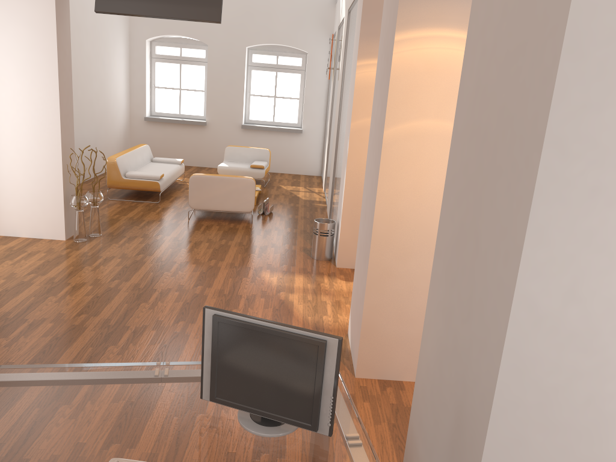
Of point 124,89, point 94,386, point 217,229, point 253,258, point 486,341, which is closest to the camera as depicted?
point 486,341

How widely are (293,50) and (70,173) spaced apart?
7.05 m

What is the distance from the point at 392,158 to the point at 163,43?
967 centimetres

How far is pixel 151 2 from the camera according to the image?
5.89 m

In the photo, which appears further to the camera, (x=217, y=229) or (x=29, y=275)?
(x=217, y=229)

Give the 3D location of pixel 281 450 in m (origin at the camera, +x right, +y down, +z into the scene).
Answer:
(-0.09, 0.76, 1.83)

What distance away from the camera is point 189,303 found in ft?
15.6

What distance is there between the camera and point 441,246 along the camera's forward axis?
1.83 meters

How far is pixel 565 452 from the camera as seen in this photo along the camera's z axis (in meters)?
1.32

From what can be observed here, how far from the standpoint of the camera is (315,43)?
1126 cm

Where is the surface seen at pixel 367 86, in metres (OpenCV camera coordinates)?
(0.61, -1.50, 5.51)

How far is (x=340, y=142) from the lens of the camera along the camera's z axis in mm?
7197

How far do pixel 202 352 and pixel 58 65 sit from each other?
4888mm

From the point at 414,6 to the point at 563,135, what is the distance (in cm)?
229

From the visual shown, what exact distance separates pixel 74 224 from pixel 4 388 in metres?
4.71

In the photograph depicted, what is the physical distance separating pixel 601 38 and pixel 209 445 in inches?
64.7

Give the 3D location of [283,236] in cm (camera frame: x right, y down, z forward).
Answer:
(-32, 8, 707)

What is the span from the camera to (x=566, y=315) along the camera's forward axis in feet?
4.03

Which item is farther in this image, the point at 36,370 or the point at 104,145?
the point at 104,145

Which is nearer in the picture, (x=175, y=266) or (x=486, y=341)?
(x=486, y=341)

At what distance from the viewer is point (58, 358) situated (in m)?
3.71

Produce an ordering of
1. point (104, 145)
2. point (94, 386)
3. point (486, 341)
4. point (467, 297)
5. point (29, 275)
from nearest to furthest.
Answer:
point (486, 341), point (467, 297), point (94, 386), point (29, 275), point (104, 145)

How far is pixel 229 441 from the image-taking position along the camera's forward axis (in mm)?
1862
